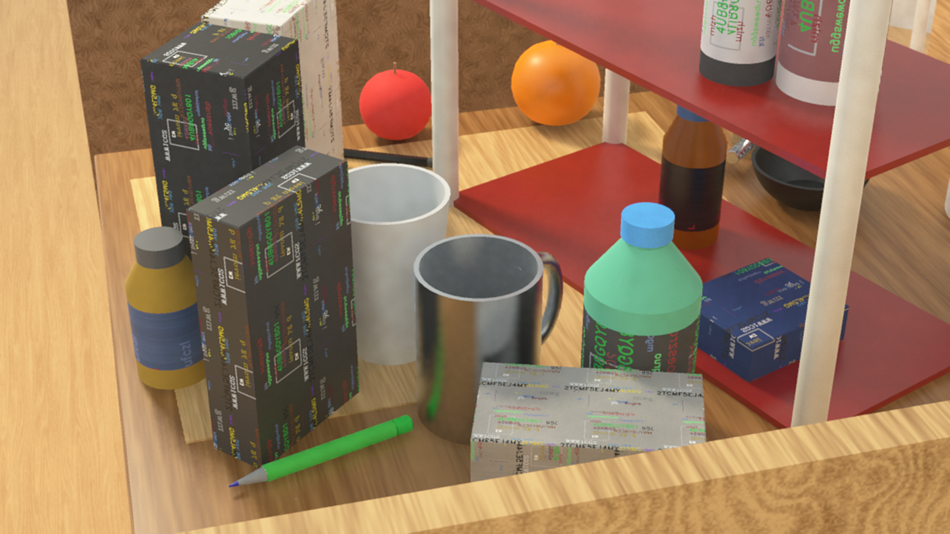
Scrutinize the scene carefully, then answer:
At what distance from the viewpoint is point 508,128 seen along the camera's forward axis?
1.266m

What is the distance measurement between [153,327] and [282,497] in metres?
0.145

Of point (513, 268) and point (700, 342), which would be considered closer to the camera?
point (513, 268)

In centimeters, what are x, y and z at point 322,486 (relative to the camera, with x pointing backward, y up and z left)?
(-86.0, -12.8, 8.9)

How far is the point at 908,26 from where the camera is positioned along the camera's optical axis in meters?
3.387

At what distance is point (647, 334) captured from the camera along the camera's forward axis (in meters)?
0.837

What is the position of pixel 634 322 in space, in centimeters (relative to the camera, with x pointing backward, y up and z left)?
(-83.4, -3.1, -9.0)

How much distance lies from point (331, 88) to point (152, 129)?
0.858 feet

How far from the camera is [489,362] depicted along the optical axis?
85.9 centimetres

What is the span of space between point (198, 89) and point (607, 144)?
0.440m

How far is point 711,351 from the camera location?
958 mm

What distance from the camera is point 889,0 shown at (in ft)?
2.404

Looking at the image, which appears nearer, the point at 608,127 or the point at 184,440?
the point at 184,440

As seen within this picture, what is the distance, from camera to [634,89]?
64.53 inches

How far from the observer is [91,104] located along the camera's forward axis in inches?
58.41

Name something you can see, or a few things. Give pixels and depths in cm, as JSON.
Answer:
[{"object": "bottle", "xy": [164, 311], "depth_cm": 90.8}, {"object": "cup", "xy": [391, 252], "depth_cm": 90.6}]

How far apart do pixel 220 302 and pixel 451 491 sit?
1.126ft

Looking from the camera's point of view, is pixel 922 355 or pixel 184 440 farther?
pixel 922 355
